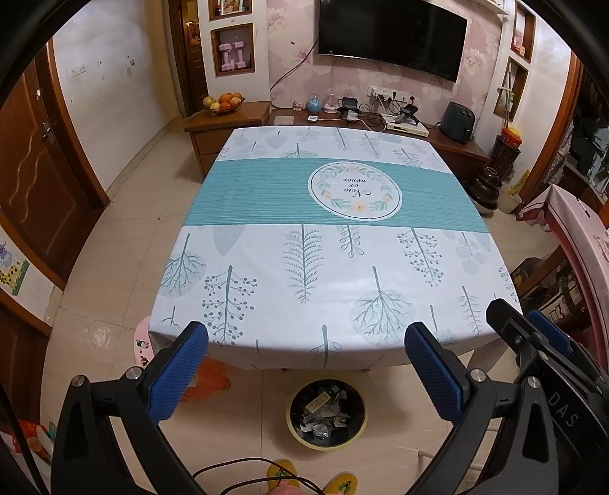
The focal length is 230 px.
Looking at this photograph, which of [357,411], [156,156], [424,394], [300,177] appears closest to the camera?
[300,177]

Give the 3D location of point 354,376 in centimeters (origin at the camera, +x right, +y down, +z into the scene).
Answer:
(19.9, 47.1, 82.9)

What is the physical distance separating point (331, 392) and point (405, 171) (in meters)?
0.667

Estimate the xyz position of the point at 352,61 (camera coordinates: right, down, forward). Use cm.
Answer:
(34.3, -137.3, 119.3)

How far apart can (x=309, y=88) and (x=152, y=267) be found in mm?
1584

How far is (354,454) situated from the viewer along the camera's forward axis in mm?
637

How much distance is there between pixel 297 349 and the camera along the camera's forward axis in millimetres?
286

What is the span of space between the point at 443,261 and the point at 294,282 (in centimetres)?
26.5

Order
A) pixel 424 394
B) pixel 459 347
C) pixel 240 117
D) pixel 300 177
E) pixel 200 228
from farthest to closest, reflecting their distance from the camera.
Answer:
pixel 240 117 → pixel 424 394 → pixel 300 177 → pixel 200 228 → pixel 459 347

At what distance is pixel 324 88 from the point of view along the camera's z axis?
1.380m

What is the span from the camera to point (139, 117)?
1687 mm

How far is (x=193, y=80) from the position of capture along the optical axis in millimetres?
2237

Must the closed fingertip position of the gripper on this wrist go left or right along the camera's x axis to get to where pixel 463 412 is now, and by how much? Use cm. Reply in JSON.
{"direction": "right", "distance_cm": 5.1}

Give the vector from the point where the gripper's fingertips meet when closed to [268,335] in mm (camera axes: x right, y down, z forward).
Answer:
(-45, 66, 162)

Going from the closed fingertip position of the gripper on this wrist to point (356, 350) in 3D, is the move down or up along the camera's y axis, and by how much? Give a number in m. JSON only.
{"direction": "down", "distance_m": 0.088}

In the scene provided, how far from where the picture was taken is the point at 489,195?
4.249 ft

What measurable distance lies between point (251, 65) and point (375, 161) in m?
1.338

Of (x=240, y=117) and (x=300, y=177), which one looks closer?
(x=300, y=177)

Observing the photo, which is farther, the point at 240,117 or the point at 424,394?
the point at 240,117

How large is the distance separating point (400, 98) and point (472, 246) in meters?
1.616

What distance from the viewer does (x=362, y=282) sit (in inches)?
13.38

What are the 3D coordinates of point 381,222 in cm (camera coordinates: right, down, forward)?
(14.3, -6.4, 41.3)

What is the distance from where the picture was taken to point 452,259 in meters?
0.367

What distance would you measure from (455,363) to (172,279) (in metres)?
0.379

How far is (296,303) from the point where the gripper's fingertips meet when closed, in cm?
19.2

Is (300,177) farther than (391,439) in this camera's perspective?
No

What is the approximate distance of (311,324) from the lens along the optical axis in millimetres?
303
